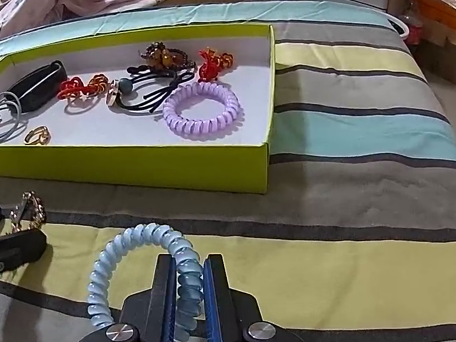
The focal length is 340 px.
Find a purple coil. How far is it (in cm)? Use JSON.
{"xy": [187, 127], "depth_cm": 21.4}
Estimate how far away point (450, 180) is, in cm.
15.6
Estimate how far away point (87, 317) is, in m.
0.146
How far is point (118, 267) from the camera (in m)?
0.163
